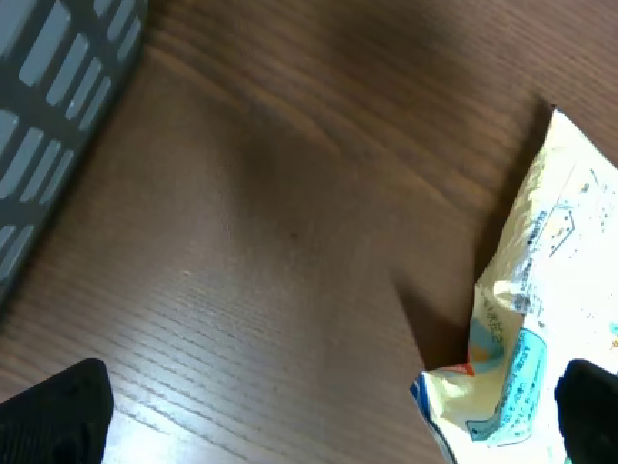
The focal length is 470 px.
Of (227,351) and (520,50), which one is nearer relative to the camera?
(227,351)

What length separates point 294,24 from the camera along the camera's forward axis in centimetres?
27.4

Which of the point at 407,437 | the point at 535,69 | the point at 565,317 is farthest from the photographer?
the point at 535,69

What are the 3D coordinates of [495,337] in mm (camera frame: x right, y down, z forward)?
(98, 55, 239)

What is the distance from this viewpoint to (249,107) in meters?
0.268

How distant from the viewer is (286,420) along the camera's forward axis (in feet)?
0.868

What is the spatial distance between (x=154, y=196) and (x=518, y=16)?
25.6 centimetres

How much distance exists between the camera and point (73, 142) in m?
0.204

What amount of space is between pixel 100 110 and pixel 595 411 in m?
0.223

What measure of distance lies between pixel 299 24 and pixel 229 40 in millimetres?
43

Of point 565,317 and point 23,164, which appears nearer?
point 23,164

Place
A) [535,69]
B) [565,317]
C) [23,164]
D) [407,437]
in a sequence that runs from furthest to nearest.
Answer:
[535,69] → [407,437] → [565,317] → [23,164]

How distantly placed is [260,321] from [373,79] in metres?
0.159

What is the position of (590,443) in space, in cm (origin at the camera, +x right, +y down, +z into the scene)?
(4.9, 3.7, 7.8)

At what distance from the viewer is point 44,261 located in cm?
25.2

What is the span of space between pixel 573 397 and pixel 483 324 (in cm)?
18.0

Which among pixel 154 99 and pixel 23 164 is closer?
pixel 23 164

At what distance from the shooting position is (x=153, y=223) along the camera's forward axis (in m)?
0.259

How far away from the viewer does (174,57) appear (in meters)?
0.264

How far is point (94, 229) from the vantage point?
0.255 meters

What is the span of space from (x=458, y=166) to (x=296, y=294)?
0.418 ft

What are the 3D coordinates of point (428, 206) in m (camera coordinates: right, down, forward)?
(0.073, -0.016, 0.280)

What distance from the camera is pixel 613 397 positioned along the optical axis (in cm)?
7.4
